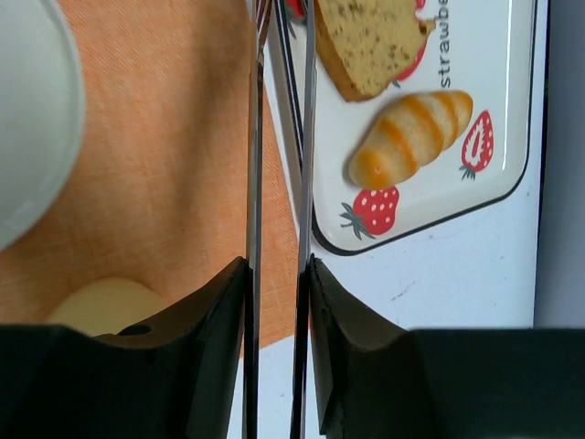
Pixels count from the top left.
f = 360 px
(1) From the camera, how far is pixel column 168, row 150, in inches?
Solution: around 9.0 inches
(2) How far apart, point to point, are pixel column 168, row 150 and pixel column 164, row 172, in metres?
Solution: around 0.014 metres
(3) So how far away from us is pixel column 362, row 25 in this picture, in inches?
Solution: around 9.8 inches
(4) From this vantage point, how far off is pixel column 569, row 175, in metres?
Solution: around 0.423 metres
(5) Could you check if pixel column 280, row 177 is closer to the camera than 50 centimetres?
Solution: yes
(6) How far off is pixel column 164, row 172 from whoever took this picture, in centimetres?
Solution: around 23.0 centimetres
